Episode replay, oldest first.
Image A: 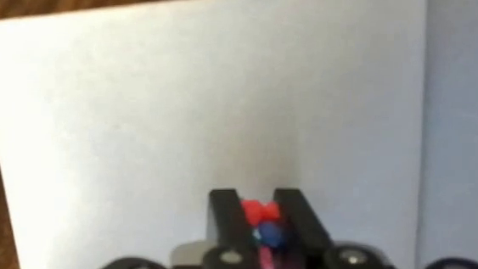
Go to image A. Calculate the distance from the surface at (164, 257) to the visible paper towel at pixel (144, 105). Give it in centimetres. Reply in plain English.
Taking depth into account, the surface at (164, 257) and the visible paper towel at pixel (144, 105) are 4.6 cm apart.
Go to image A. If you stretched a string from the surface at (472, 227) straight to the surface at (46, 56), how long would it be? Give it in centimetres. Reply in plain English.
The distance from the surface at (472, 227) to the surface at (46, 56) is 12.7 cm.
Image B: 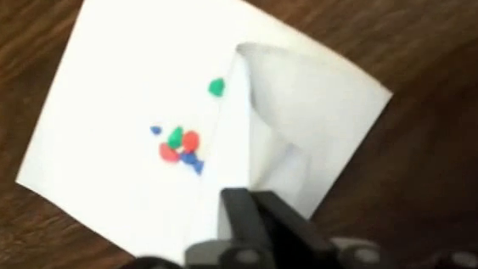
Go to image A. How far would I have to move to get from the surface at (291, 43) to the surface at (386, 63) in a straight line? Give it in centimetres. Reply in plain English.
From the surface at (291, 43) to the surface at (386, 63) it is 2.5 cm.
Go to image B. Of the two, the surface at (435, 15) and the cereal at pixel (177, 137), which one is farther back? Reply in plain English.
Of the surface at (435, 15) and the cereal at pixel (177, 137), the one farther from the camera is the cereal at pixel (177, 137).
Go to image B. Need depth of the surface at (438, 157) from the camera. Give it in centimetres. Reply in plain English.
Seen from the camera, the surface at (438, 157) lies at a depth of 22.7 cm.
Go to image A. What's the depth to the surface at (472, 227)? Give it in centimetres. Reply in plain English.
The surface at (472, 227) appears at a camera distance of 18.7 cm.
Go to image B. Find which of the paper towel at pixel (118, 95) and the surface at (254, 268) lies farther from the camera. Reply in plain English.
Of the paper towel at pixel (118, 95) and the surface at (254, 268), the one farther from the camera is the paper towel at pixel (118, 95).
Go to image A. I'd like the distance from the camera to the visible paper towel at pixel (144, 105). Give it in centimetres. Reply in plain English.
The camera is separated from the visible paper towel at pixel (144, 105) by 16.2 cm.
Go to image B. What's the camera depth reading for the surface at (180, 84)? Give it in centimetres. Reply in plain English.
The surface at (180, 84) is at a depth of 24.2 cm.
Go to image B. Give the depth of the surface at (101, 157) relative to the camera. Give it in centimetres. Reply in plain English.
The distance between the camera and the surface at (101, 157) comes out to 26.1 cm.
